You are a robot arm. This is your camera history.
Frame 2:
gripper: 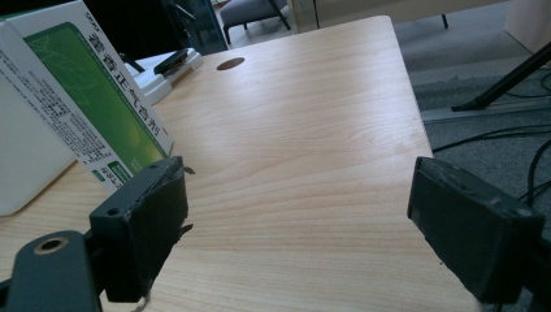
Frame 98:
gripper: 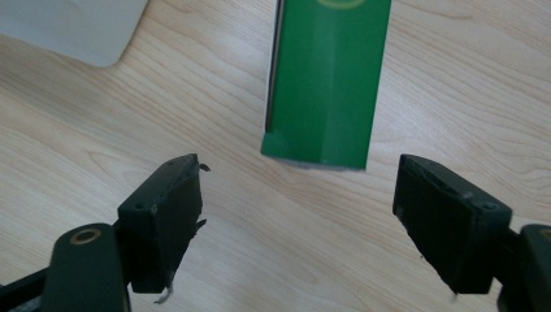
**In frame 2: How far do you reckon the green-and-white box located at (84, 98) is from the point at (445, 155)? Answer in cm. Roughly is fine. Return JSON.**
{"estimate_cm": 114}

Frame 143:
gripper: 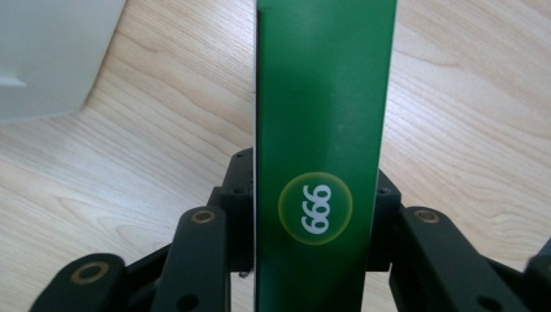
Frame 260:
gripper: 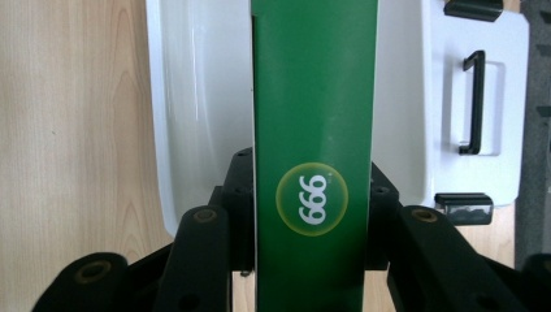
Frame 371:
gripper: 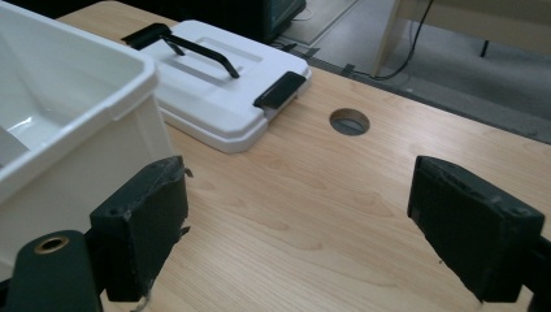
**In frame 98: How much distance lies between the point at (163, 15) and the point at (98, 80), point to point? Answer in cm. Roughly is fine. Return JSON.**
{"estimate_cm": 7}

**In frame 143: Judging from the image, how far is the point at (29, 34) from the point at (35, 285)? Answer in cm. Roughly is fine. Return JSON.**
{"estimate_cm": 20}

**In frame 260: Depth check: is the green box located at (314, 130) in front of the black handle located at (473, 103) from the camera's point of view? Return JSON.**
{"estimate": true}

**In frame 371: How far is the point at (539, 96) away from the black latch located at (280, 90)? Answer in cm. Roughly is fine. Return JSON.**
{"estimate_cm": 173}

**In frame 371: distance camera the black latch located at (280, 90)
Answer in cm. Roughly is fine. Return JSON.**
{"estimate_cm": 32}

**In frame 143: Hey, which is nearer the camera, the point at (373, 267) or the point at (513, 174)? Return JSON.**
{"estimate": "point at (373, 267)"}

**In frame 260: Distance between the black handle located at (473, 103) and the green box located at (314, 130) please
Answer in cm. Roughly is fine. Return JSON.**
{"estimate_cm": 29}

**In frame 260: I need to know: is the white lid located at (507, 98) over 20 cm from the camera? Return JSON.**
{"estimate": true}

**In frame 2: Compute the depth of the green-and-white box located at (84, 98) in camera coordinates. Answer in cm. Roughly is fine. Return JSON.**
{"estimate_cm": 19}

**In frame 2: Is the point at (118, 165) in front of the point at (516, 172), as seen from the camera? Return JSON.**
{"estimate": true}

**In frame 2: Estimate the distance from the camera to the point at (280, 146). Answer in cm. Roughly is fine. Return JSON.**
{"estimate_cm": 24}

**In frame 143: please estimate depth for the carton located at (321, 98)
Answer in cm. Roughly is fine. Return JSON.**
{"estimate_cm": 6}

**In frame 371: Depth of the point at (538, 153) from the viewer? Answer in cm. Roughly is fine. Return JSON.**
{"estimate_cm": 32}

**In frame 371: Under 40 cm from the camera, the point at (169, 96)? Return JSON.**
{"estimate": true}

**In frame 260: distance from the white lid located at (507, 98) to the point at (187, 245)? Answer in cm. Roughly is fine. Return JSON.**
{"estimate_cm": 41}

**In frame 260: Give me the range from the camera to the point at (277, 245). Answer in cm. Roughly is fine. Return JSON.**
{"estimate_cm": 7}

